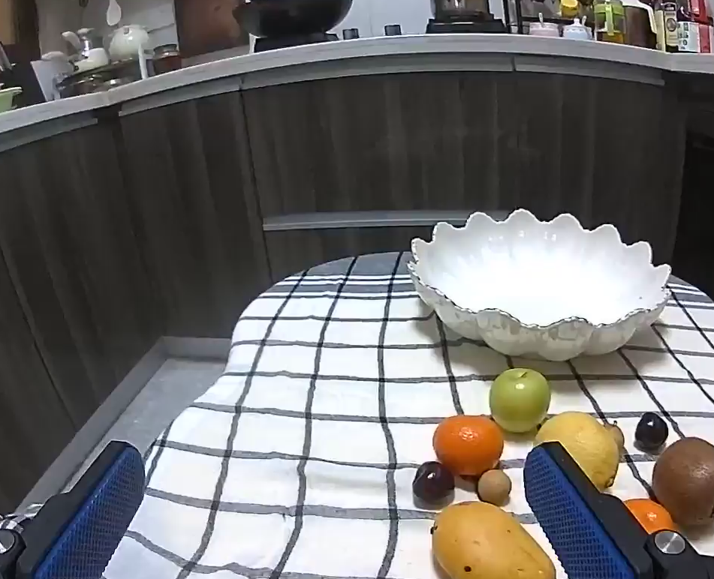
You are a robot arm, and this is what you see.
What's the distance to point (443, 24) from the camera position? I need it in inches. Roughly 39.4 inches from the viewpoint.
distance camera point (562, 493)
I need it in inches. That's 3.4 inches.
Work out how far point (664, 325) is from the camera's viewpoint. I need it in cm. Estimated at 43.5 centimeters.
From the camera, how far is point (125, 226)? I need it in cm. About 110.6 centimeters from the camera.
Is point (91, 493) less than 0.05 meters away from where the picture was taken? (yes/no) no
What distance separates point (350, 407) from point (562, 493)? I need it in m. I'd say 0.296 meters.
